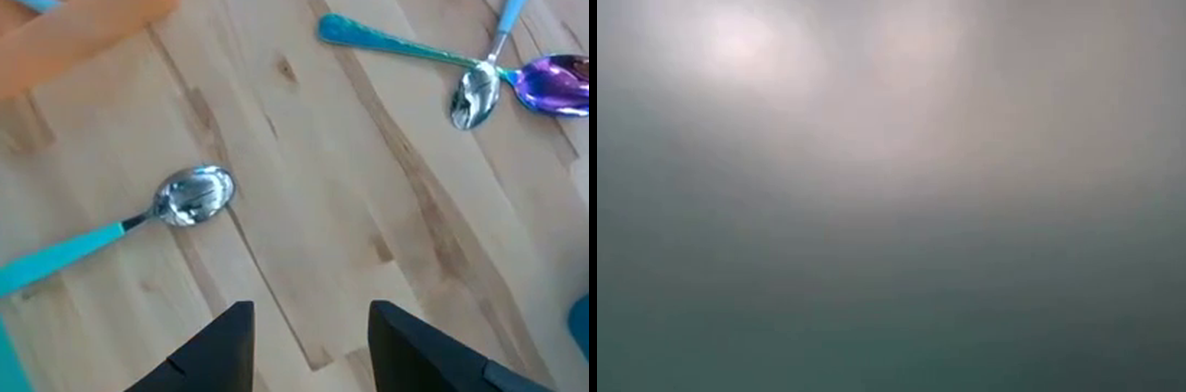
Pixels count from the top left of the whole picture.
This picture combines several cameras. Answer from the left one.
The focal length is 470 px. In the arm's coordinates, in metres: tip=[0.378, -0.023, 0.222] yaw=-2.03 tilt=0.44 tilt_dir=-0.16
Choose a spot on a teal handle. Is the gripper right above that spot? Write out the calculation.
Teal handle: at (61, 259)
Where the gripper would land: (336, 294)
Gap right in the image ≈ -0.194 m
Gap up in the image ≈ 0.022 m
Image right, in the arm's axes = (cos(yaw), sin(yaw)) = (cos(-2.03), sin(-2.03)) = (-0.443, -0.896)
Image up, in the arm's axes = (-sin(yaw), cos(yaw)) = (0.896, -0.443)
Move = gap right × image right + gap up × image up = -0.194 × (-0.443, -0.896) + 0.022 × (0.896, -0.443) = (0.106, 0.164) m
Goal = tip + move = (0.378, -0.023) + (0.106, 0.164) = (0.484, 0.141) m
Length of the move = √(0.106² + 0.164²) = 0.195 m
Lined up (within 0.02 m)? 0.195 ≥ 0.02, so no
